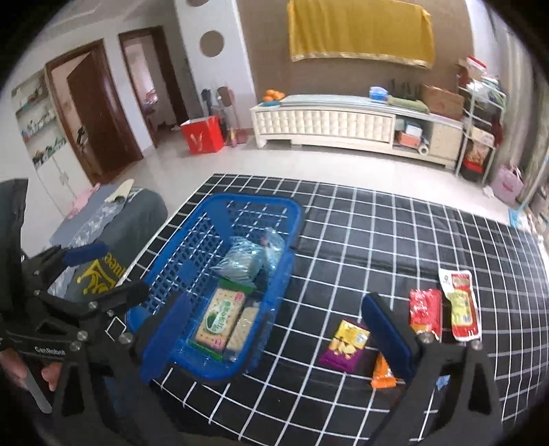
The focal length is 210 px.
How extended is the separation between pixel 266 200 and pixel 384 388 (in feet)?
1.11

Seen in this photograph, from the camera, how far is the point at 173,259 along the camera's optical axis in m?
0.29

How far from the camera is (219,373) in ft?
0.52

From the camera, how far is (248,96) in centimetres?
178.2

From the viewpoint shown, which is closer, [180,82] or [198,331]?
[198,331]

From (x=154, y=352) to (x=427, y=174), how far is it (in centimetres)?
172.6

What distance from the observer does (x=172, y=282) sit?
290mm

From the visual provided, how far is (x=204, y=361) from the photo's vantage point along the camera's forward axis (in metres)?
0.28

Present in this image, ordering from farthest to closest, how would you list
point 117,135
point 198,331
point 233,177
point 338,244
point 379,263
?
point 117,135 → point 233,177 → point 338,244 → point 379,263 → point 198,331

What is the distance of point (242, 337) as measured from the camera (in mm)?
279

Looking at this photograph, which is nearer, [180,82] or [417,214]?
[417,214]

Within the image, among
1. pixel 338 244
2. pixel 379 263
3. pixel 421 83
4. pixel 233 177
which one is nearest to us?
pixel 379 263

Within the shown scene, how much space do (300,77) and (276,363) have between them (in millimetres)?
2017

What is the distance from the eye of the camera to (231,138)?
1939mm

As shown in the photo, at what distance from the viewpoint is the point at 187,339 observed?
303 millimetres

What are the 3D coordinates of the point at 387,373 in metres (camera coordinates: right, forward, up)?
(0.147, 0.201, -0.184)

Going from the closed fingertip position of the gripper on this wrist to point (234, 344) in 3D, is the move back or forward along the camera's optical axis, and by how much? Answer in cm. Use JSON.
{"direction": "forward", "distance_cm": 14.4}

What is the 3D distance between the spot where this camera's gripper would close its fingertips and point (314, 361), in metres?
0.21

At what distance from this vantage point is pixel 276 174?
4.744 feet

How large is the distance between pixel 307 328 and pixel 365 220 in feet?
0.87

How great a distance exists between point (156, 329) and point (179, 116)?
4.04 metres

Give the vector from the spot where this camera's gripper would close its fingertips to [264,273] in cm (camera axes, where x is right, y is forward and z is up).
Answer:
(-2.1, 24.9, -3.6)

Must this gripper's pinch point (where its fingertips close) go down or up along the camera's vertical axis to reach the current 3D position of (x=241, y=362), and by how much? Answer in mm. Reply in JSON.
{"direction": "down", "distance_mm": 81}

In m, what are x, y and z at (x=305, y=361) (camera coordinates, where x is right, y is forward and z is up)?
(0.043, 0.263, -0.186)

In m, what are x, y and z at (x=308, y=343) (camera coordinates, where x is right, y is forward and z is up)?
(0.049, 0.281, -0.165)

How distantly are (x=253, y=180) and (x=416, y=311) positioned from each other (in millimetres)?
528

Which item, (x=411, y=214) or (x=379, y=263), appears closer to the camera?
(x=379, y=263)
